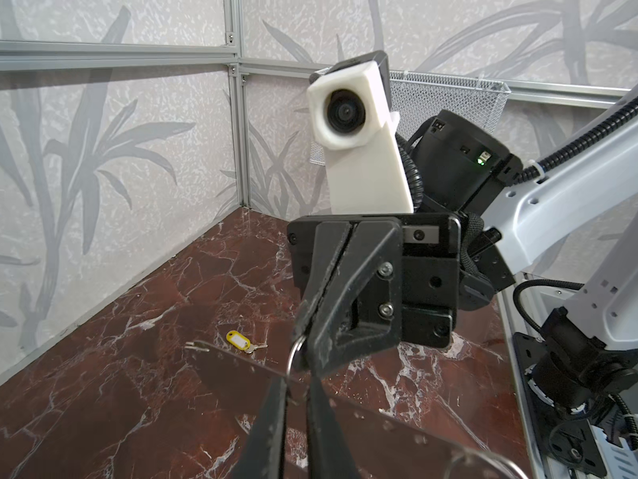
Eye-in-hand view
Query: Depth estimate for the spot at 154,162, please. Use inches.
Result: 21.9 inches
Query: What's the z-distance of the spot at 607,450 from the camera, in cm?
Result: 40.4 centimetres
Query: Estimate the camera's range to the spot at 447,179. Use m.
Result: 0.209 metres
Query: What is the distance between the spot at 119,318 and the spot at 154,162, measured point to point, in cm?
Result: 30.8 centimetres
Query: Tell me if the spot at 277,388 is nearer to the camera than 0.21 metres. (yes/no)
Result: Yes
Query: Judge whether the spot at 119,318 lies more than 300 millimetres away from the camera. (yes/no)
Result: Yes
